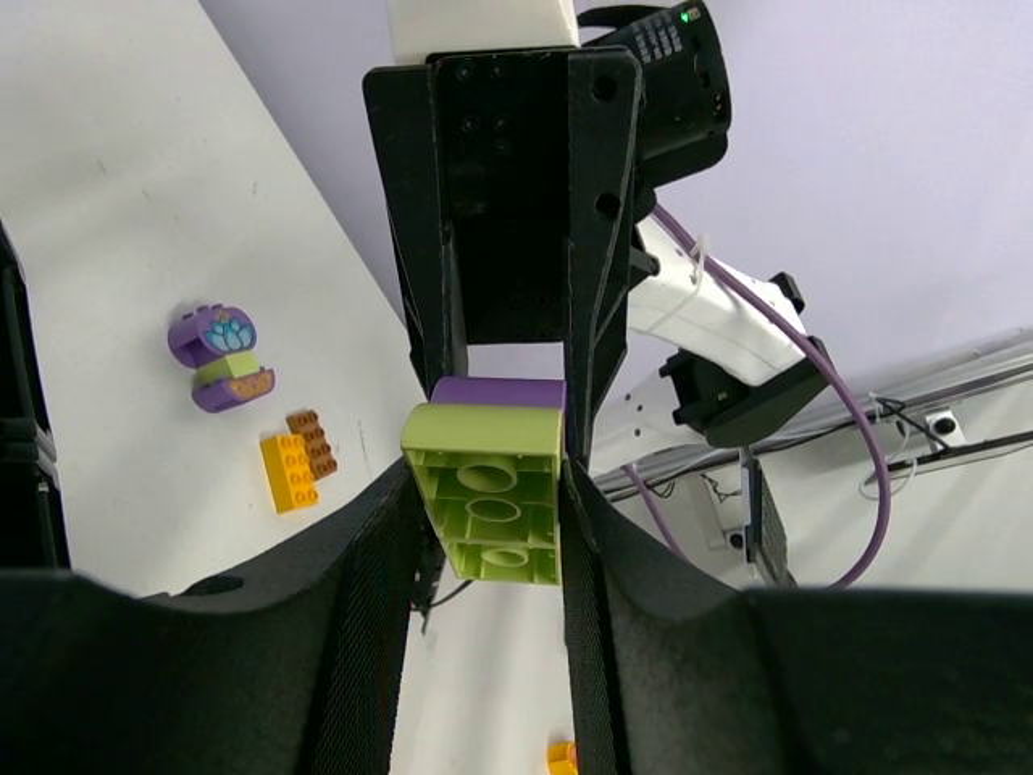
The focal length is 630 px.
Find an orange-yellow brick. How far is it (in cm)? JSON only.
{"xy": [292, 483], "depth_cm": 53.0}
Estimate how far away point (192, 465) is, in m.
0.467
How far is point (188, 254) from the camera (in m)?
0.536
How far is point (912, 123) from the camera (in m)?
0.709
